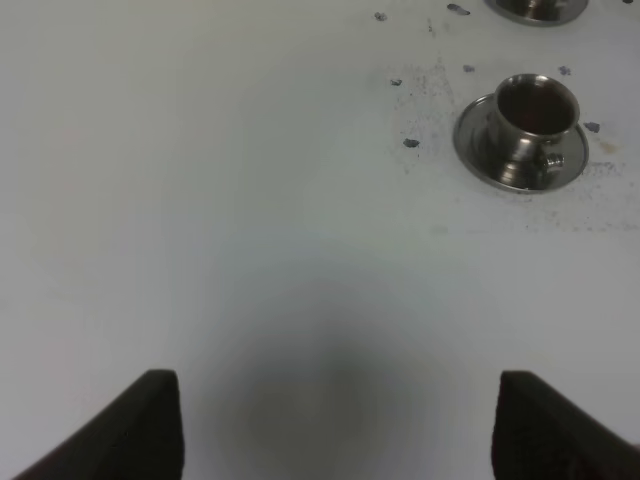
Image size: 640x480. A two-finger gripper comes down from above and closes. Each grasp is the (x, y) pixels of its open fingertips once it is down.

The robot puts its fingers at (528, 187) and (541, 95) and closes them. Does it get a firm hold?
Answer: Yes

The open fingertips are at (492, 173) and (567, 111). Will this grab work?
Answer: Yes

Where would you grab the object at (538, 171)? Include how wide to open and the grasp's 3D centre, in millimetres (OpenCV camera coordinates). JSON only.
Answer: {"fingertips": [[463, 98], [586, 121]], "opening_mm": 89, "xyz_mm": [145, -98, 444]}

